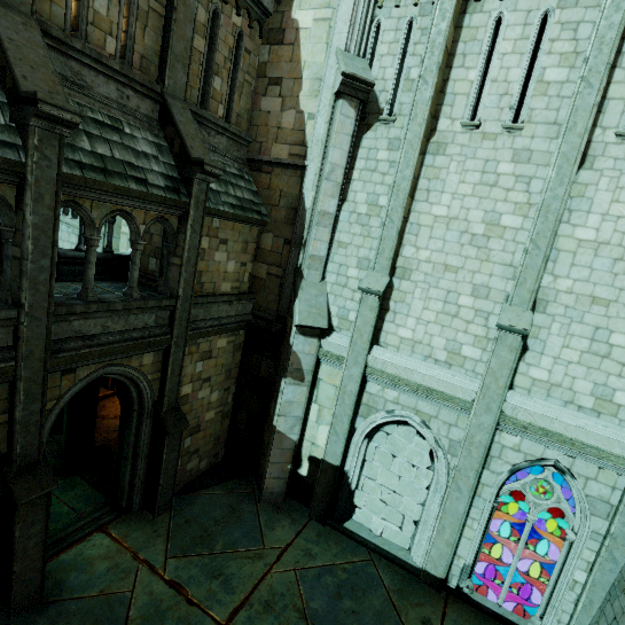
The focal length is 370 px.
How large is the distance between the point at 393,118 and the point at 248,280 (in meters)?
6.15

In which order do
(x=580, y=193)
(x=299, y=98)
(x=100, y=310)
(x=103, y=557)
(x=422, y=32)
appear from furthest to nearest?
(x=299, y=98) → (x=422, y=32) → (x=103, y=557) → (x=580, y=193) → (x=100, y=310)

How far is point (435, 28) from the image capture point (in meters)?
8.57

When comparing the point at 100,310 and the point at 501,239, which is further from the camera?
the point at 501,239

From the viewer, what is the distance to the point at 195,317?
9941mm

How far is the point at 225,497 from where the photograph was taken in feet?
36.9

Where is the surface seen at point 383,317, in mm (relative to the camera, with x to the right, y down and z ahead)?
(1954, 119, 9955)

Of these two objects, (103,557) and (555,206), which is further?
(103,557)

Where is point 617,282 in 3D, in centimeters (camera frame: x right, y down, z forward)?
(653, -64, 763)

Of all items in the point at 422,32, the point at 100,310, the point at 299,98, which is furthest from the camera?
the point at 299,98

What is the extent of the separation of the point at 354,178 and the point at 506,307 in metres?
5.30

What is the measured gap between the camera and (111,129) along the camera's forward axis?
7.44m

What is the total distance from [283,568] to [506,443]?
6.30 metres

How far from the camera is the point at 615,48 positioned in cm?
704

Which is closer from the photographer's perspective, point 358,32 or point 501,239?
point 501,239

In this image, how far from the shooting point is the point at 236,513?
1071 centimetres

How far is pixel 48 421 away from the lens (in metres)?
7.34

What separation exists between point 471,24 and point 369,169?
3.97 m

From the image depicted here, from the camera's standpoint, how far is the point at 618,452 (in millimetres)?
7460

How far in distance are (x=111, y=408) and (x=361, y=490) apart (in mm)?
9895

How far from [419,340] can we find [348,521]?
6037 millimetres

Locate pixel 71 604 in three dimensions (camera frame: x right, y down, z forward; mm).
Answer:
(-4842, 5890, 7582)

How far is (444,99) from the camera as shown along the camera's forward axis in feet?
29.9
